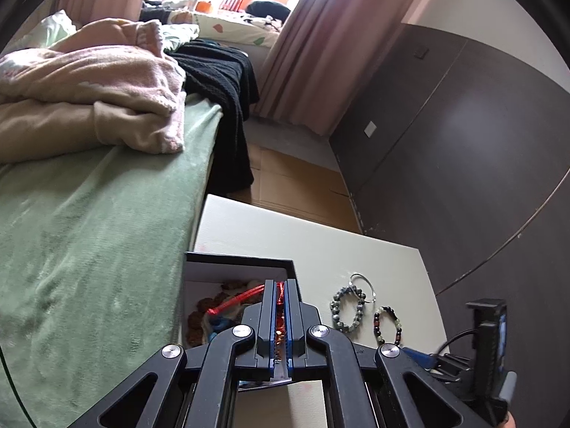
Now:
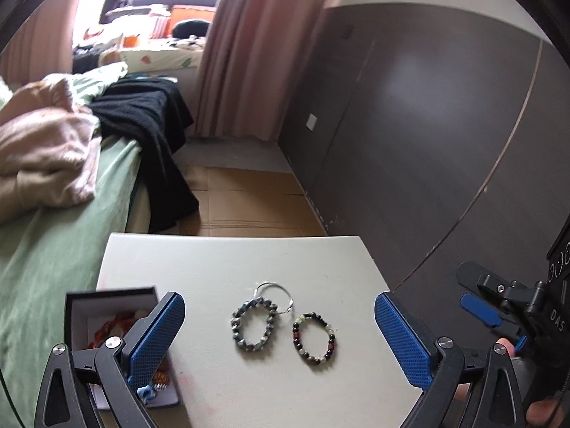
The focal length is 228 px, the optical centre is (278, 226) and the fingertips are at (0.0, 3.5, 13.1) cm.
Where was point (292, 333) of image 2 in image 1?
[373, 321]
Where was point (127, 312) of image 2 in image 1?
[238, 282]
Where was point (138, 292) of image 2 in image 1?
[260, 263]
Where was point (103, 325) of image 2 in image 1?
[218, 293]
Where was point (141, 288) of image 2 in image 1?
[270, 260]
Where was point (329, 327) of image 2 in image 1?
[398, 321]
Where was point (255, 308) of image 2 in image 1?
[348, 295]
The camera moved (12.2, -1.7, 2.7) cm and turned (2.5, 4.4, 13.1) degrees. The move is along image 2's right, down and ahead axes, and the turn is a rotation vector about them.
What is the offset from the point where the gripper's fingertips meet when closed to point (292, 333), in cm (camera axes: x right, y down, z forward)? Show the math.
Same point in image 1: (373, 321)
Lens distortion: too large to triangulate
Depth by eye: about 25.7 cm
Right of the camera: about 1.7 cm
Down from the camera: about 13.0 cm
From the fingertips = (right, down, depth) - fingertips = (1.7, 13.0, 25.7) - (0.0, 3.5, 13.1) = (1.7, 9.5, 12.6) cm
Between the fingers? no
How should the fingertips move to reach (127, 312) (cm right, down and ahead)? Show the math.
Same point in image 1: (238, 282)
Lens distortion: too large to triangulate
Depth by eye: about 19.3 cm
Right of the camera: about -16.3 cm
Down from the camera: about 9.2 cm
From the fingertips = (right, down, depth) - fingertips = (-16.3, 9.2, 19.3) - (0.0, 3.5, 13.1) = (-16.3, 5.7, 6.2) cm
Between the fingers? no
